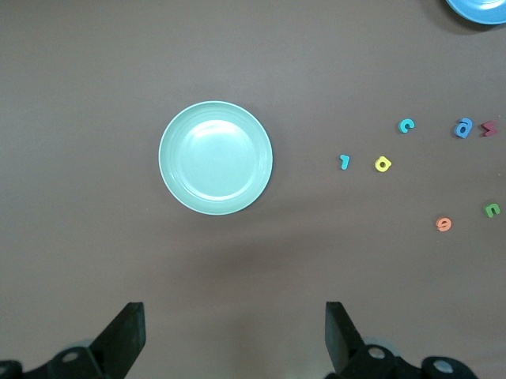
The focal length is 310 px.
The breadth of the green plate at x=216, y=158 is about 0.198 metres.
